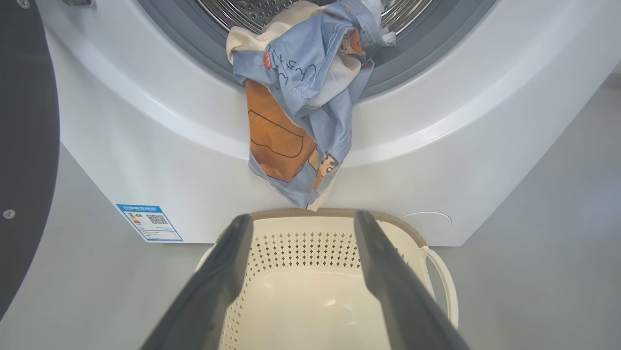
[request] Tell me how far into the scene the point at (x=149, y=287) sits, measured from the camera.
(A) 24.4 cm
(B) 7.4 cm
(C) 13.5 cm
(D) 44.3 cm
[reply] (D)
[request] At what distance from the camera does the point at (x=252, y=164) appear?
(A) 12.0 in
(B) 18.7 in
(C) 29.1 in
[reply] (A)
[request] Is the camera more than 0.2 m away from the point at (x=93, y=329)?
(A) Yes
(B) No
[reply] (A)
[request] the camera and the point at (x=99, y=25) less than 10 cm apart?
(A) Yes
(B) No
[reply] (B)
